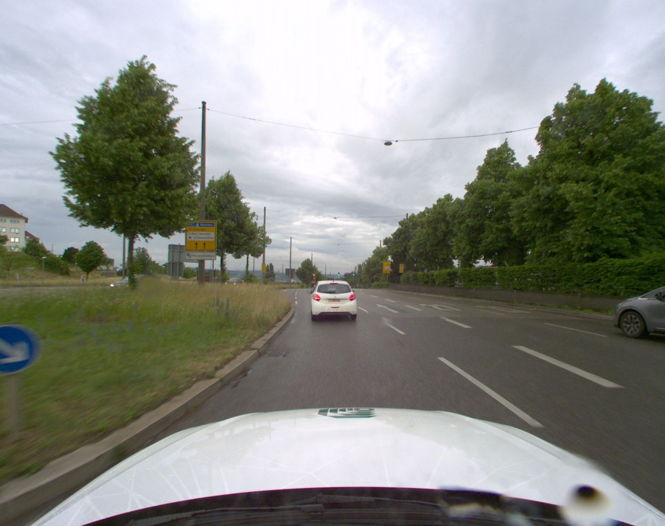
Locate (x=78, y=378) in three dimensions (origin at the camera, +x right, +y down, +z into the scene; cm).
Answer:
(-348, 156, 477)

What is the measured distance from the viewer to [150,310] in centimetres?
1006

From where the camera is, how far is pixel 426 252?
131 ft

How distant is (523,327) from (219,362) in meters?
9.70

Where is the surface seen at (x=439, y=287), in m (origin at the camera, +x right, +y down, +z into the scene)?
(10.37, 2.43, 33.30)

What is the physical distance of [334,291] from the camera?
39.1 ft

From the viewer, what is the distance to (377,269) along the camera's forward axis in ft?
250

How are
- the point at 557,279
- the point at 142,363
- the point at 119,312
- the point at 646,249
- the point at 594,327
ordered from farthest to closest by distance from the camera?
the point at 557,279
the point at 646,249
the point at 594,327
the point at 119,312
the point at 142,363

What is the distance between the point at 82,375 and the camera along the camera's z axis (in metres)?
4.83

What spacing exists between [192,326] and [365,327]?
5.22 m

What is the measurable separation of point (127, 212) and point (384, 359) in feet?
38.3

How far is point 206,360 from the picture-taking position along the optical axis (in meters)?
5.85

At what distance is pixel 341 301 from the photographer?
11.9 meters

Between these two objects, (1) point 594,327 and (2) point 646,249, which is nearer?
(1) point 594,327

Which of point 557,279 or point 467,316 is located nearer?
point 467,316

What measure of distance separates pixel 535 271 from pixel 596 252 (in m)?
3.88

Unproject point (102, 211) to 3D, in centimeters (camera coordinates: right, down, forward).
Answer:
(-886, -195, 1368)

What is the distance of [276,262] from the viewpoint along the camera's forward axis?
2041 inches

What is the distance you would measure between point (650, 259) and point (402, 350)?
14.6 m

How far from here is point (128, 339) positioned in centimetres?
705

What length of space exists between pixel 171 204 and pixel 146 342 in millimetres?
8512

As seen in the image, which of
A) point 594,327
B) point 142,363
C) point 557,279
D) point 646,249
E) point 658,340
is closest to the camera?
point 142,363

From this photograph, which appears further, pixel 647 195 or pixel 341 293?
pixel 647 195
